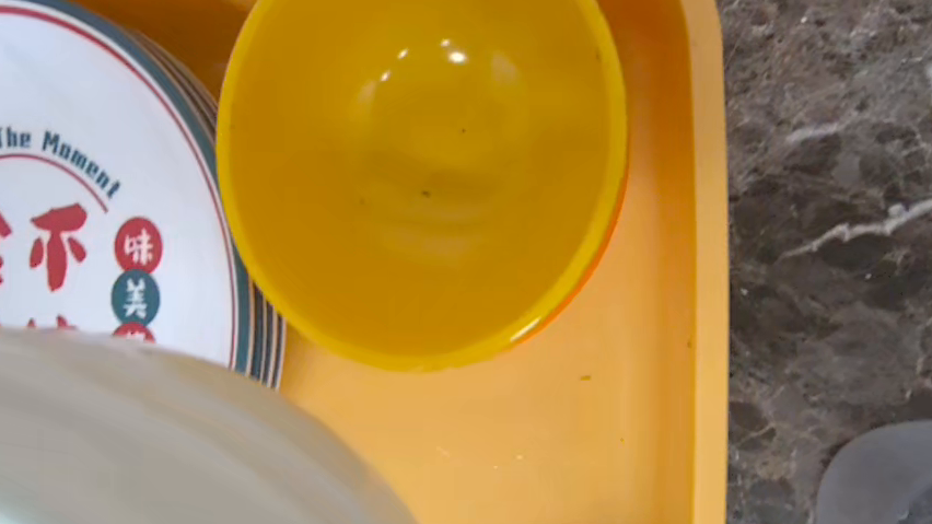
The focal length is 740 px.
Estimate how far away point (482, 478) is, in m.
0.26
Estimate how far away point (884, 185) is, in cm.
23.9
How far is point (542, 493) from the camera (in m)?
0.25
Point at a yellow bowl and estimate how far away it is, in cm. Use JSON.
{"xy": [423, 83], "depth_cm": 22.0}
